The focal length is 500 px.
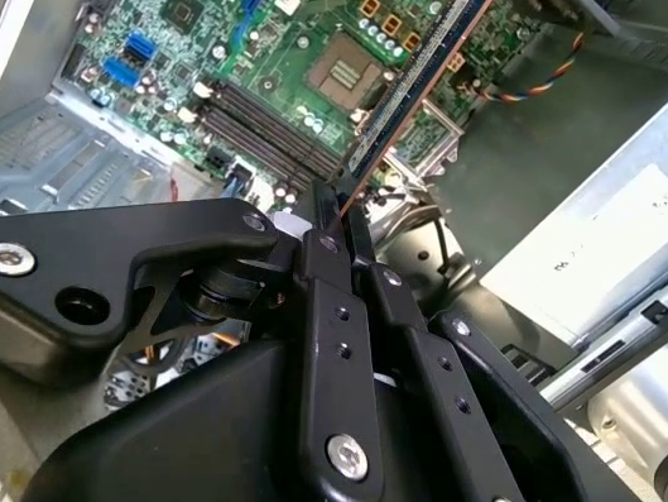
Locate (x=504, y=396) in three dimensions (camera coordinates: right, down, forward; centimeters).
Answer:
(3.4, 2.9, 10.3)

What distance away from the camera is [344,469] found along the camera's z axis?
63 mm

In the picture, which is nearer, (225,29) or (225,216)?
(225,216)

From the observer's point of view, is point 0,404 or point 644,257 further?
point 644,257

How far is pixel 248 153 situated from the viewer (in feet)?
1.187

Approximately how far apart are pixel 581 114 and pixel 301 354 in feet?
0.803

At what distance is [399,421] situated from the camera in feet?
0.277

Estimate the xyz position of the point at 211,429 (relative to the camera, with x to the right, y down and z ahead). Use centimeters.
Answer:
(-1.6, 2.3, 6.6)

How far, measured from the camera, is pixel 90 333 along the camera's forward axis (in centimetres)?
6.3

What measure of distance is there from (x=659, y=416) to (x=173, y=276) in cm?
55.1

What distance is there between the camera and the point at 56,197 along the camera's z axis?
267 millimetres

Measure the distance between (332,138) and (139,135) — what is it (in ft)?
0.473

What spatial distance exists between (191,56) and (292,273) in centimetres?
27.3

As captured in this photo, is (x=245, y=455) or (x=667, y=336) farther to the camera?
(x=667, y=336)

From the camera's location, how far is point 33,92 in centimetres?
31.0

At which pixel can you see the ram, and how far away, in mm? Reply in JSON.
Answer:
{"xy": [424, 68], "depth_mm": 139}

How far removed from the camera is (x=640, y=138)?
22.8 cm

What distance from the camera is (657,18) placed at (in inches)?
9.75
